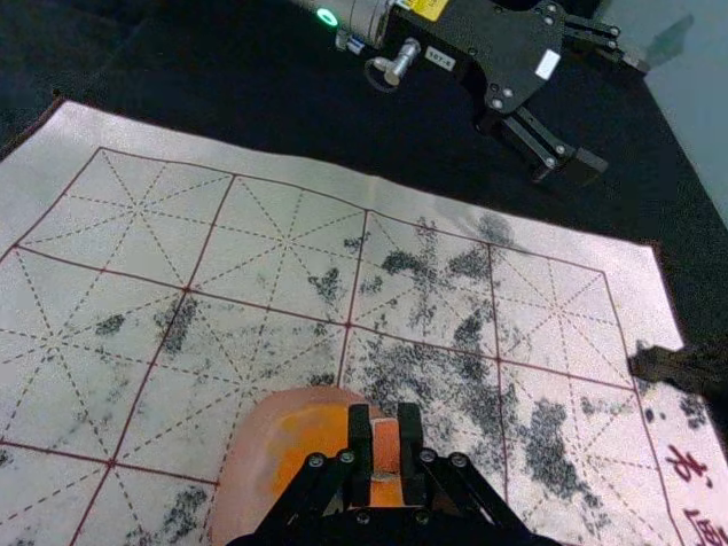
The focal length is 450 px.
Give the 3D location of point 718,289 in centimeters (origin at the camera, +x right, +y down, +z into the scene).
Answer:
(29.6, 1.4, 37.5)

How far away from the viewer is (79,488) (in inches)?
7.81

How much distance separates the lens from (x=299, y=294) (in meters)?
0.283

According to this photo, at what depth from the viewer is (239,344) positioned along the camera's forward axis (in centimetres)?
25.4

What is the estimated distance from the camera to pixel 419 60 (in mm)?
266

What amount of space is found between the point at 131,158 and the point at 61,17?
1.902 ft

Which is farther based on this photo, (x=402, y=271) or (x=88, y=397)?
(x=402, y=271)

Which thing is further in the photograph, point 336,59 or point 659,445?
point 336,59

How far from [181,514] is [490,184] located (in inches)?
12.87

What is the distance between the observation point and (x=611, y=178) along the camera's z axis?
0.439 m

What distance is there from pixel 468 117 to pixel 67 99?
1.134 ft

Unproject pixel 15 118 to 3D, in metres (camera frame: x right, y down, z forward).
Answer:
(-0.585, -0.259, 0.748)

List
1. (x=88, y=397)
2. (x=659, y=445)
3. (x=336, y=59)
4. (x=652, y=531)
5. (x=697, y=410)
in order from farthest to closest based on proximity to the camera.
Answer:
1. (x=336, y=59)
2. (x=697, y=410)
3. (x=659, y=445)
4. (x=652, y=531)
5. (x=88, y=397)

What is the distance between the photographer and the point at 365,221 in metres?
0.330

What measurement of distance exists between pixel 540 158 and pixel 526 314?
11.9 cm

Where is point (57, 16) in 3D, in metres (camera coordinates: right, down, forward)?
(-0.476, -0.399, 0.695)

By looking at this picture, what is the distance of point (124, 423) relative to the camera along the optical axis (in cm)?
21.7

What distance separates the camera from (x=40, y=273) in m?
0.252

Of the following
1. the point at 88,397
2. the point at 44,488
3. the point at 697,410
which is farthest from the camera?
the point at 697,410

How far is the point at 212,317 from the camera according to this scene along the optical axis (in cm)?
26.0

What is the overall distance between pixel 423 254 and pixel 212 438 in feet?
0.603

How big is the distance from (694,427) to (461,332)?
162 mm
